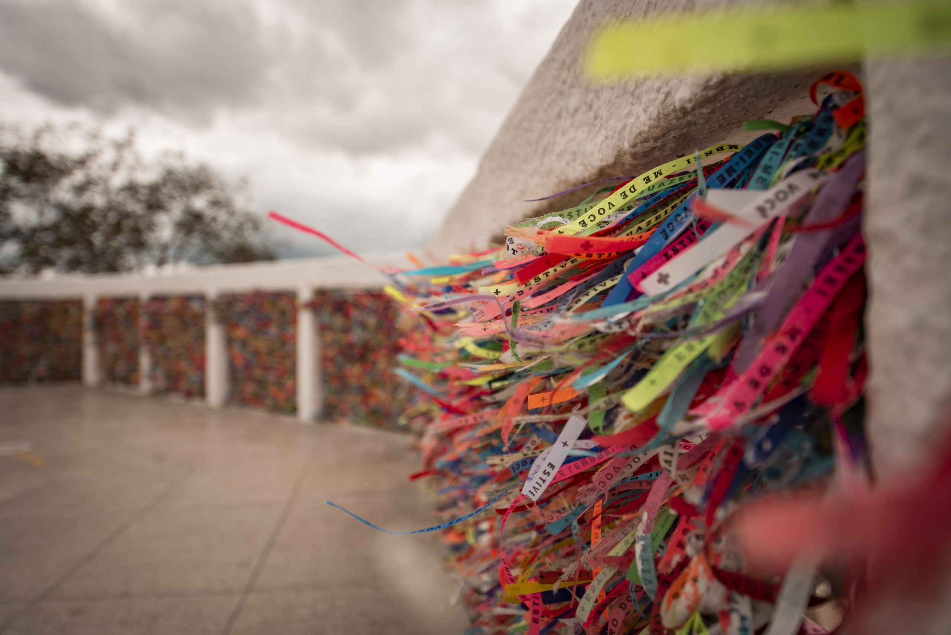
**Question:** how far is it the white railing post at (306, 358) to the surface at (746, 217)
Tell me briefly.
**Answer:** Straight line: 281.7cm.

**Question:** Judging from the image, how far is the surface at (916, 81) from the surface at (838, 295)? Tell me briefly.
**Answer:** It comes to 28.6cm.

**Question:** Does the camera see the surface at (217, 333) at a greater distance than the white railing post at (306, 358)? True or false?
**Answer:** True.

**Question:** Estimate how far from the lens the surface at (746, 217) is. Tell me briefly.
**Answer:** Approximately 72.2cm.

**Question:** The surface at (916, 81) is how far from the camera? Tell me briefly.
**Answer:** Estimated at 64.6cm.

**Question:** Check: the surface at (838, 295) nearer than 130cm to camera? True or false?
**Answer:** True.

